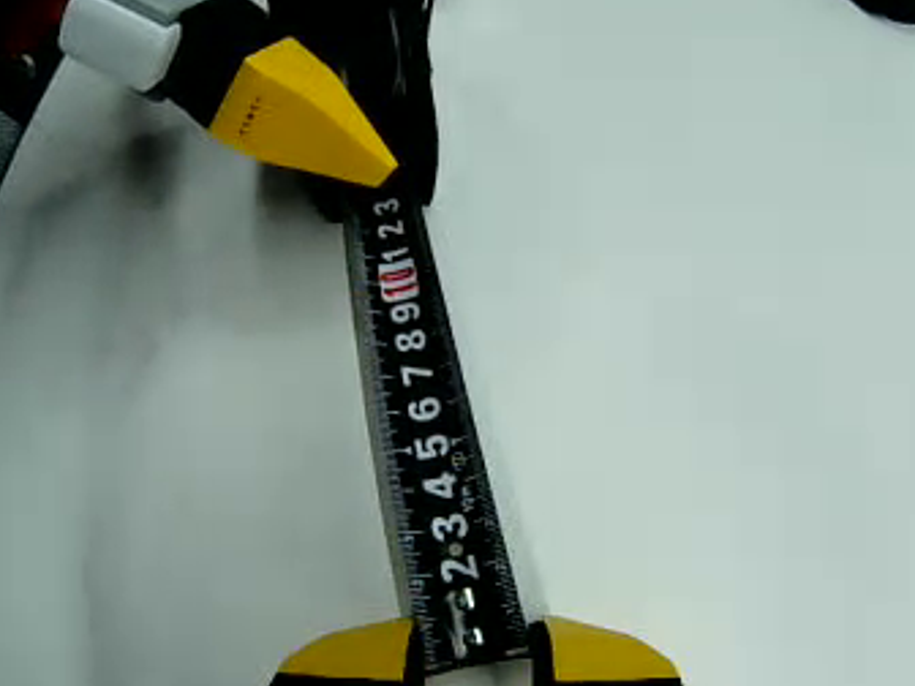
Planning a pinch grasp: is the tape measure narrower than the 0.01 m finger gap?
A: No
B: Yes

A

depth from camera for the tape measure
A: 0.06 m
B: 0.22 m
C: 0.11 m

C

